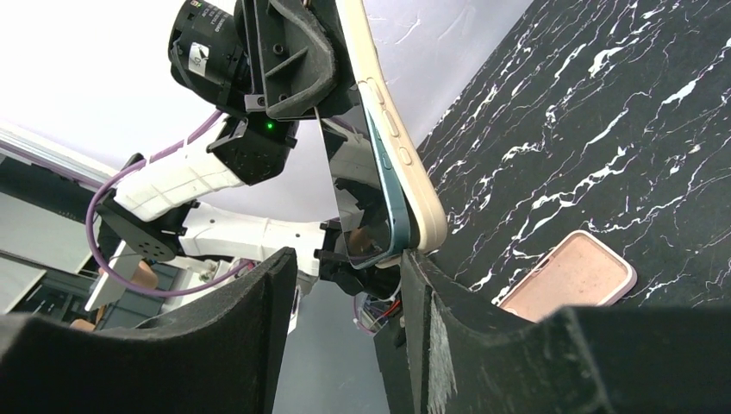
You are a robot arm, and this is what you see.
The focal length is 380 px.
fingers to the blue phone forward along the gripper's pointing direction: 1in.
